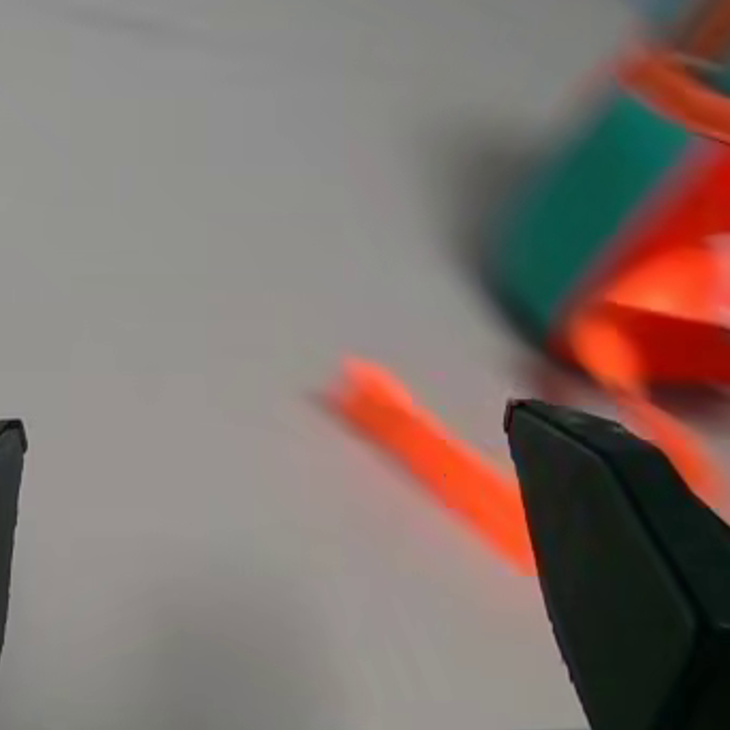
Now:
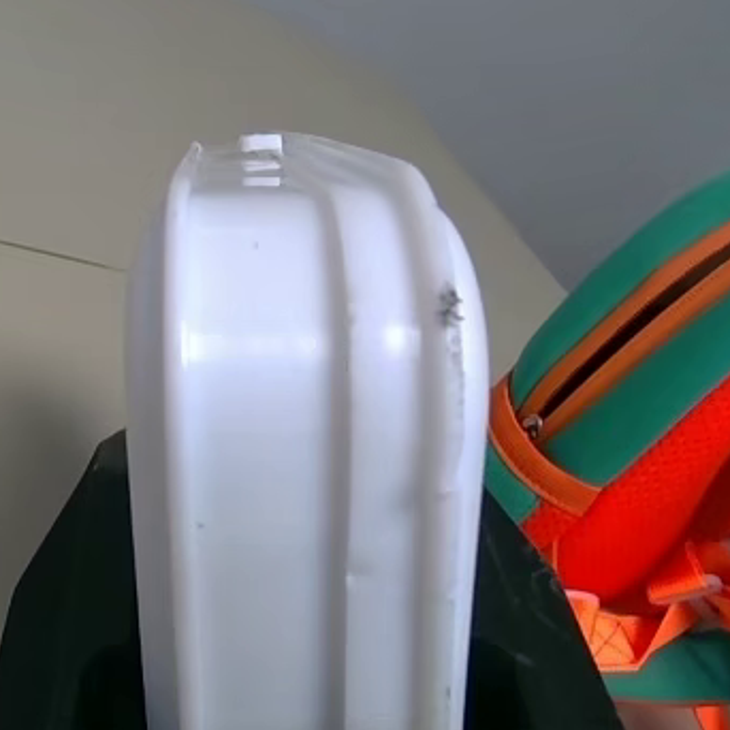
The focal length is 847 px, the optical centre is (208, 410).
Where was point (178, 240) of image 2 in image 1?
moved
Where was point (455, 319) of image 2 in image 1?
moved
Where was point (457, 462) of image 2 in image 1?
moved
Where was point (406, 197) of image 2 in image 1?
moved
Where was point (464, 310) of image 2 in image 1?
moved
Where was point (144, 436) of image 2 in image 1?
moved
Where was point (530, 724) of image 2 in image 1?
on the gripper
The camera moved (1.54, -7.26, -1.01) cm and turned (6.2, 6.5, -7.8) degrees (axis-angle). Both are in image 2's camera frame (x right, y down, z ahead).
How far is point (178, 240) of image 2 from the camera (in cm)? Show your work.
Match in image 1: it moved, so can't triangulate
Estimated depth ≈ 7.1 cm
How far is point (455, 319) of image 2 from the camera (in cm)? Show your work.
Match in image 1: it moved, so can't triangulate
Estimated depth ≈ 6.8 cm
